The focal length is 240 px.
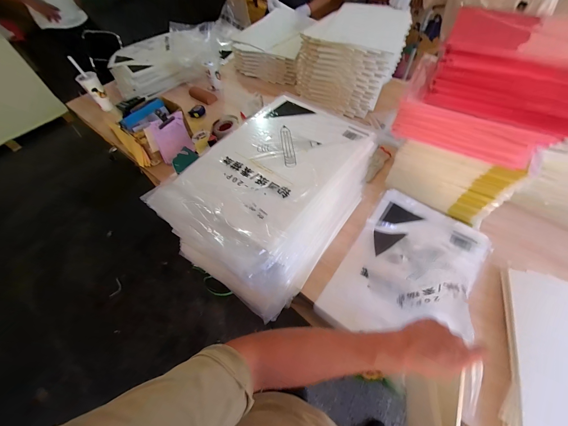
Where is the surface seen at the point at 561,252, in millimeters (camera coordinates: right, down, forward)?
(861, 122, 757)

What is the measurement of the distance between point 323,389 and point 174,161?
1.21 m

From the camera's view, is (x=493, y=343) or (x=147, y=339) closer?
(x=493, y=343)

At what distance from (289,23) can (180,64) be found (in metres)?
0.71

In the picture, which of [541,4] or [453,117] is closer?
[453,117]

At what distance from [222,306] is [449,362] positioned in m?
1.29

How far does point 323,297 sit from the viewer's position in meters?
0.68

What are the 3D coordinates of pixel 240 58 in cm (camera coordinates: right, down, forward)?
(-22.2, -79.8, 125.9)

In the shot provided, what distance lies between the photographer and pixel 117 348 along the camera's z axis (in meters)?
1.34

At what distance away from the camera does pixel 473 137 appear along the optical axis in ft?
1.98

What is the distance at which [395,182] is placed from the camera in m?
0.82

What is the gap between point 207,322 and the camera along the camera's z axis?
4.649ft

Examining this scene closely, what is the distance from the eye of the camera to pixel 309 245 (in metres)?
0.59

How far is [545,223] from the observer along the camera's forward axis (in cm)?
77.9

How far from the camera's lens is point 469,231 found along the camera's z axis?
75.2cm

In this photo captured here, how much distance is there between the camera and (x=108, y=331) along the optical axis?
1467mm

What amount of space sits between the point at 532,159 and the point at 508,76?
232 mm

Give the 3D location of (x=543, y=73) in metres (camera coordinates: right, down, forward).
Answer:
(0.462, -0.249, 0.434)

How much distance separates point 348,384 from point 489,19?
1372 millimetres

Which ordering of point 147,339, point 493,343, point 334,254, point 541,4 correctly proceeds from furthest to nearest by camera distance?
point 147,339 > point 541,4 > point 334,254 > point 493,343

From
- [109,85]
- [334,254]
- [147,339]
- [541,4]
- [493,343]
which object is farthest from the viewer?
[147,339]

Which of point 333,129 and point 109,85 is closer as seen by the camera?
point 333,129

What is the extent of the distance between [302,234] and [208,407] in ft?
1.13
